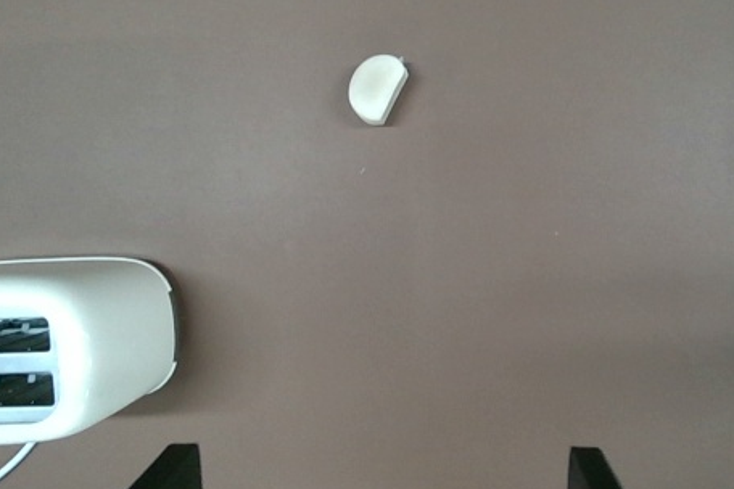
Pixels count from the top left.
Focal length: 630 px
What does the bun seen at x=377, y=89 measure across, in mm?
44 millimetres
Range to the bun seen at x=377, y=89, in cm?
57.0 centimetres
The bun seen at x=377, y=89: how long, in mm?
65 millimetres
